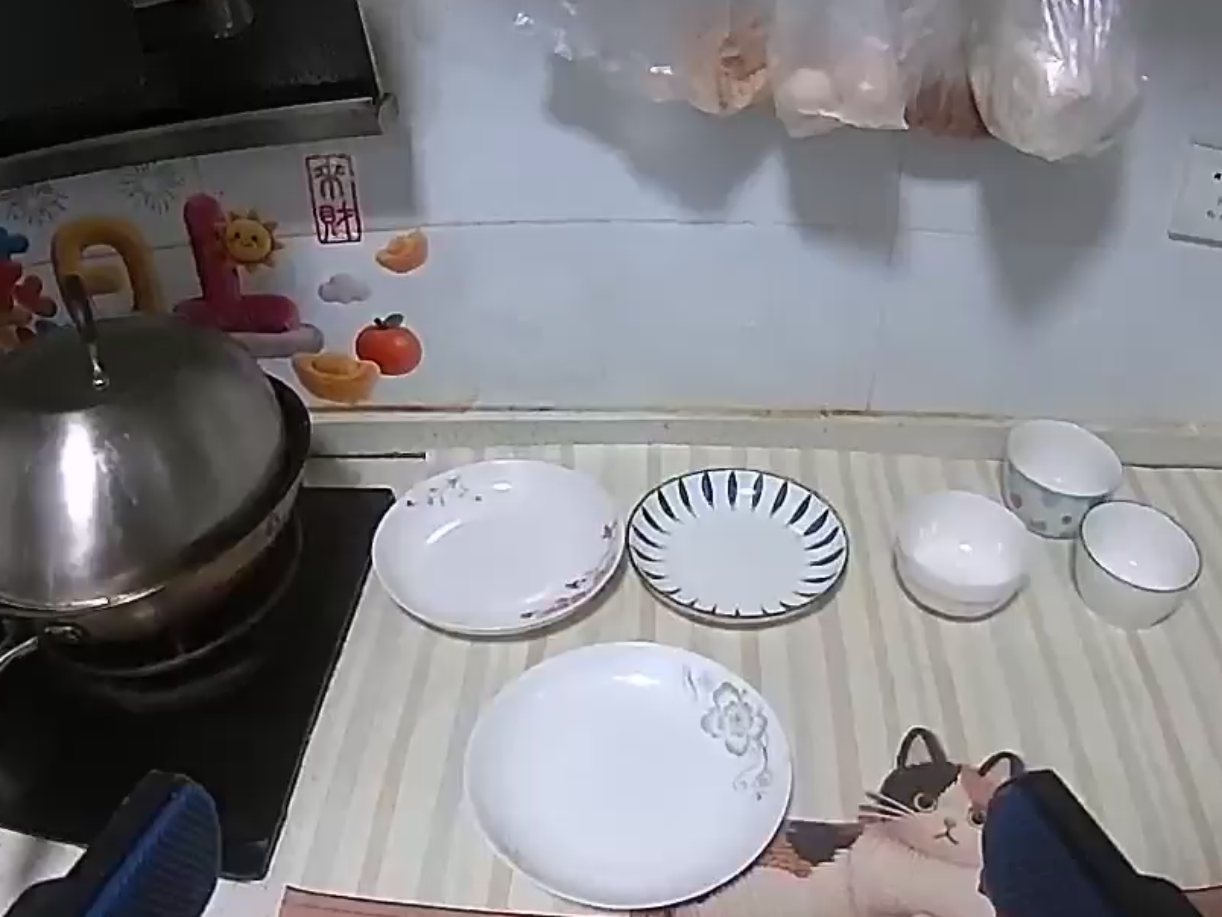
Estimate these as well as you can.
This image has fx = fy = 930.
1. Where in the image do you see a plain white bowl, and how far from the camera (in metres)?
(961, 549), 0.777 m
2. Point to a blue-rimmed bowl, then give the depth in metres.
(1136, 561), 0.732 m
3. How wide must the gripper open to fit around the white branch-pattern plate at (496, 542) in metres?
I'd say 0.221 m.
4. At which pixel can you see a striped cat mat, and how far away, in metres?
(1123, 752), 0.621 m
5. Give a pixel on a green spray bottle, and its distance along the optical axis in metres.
I can't spot any green spray bottle.
